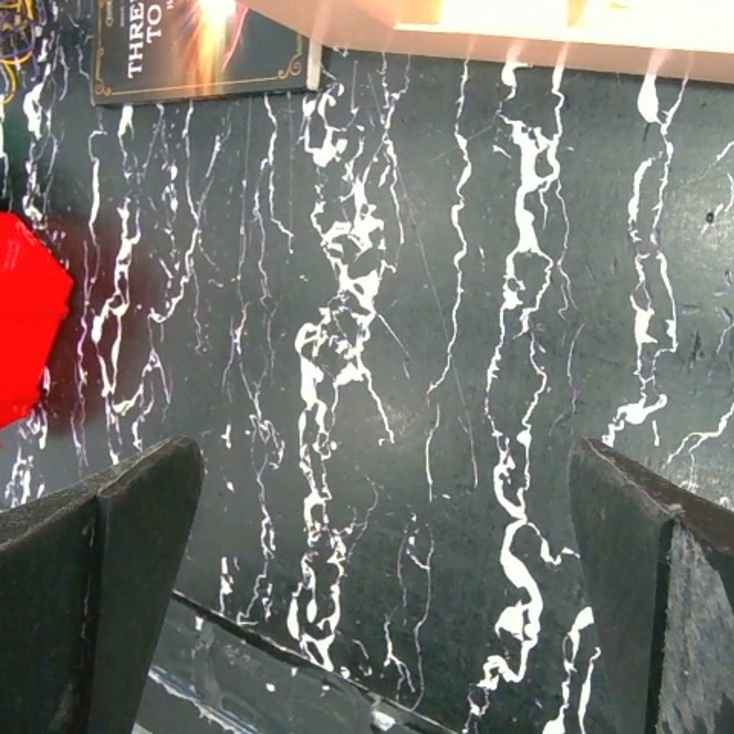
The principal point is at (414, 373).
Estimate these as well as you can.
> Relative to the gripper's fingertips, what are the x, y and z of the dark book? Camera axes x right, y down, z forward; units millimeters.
(-143, -228, 278)
